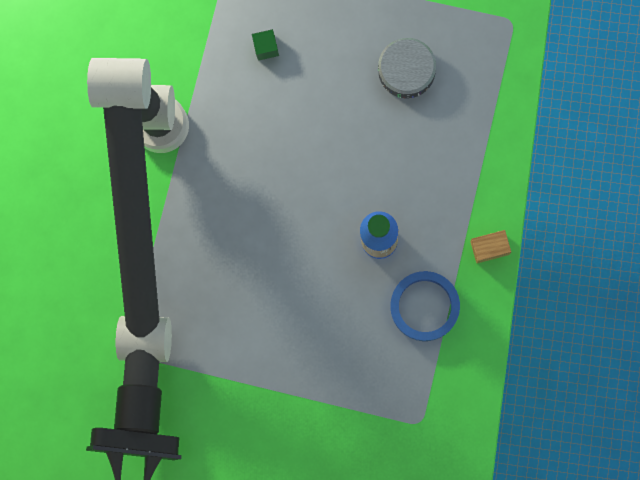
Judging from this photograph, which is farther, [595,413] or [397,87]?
[595,413]

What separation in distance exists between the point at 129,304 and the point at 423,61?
55.4 cm

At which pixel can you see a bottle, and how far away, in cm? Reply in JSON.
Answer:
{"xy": [379, 234], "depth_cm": 178.2}

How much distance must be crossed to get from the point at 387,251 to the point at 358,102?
245mm

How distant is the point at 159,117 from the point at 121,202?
0.516ft

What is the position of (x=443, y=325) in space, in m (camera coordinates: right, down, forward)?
(0.177, 0.122, 1.890)

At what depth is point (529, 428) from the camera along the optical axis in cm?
256.2

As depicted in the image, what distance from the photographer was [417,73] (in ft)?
6.337

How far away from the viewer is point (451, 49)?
1.970 meters

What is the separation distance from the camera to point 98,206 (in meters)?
1.965

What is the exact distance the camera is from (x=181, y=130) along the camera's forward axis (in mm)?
1939

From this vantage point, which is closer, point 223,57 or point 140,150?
point 140,150

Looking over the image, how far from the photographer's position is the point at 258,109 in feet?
6.471

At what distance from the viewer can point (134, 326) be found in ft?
6.029

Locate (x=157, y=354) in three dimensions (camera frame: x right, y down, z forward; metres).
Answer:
(-0.228, 0.160, 1.851)

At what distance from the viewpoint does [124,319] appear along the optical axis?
6.117 feet

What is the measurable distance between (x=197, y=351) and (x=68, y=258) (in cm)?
23.8

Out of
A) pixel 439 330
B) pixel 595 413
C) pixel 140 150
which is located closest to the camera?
pixel 140 150
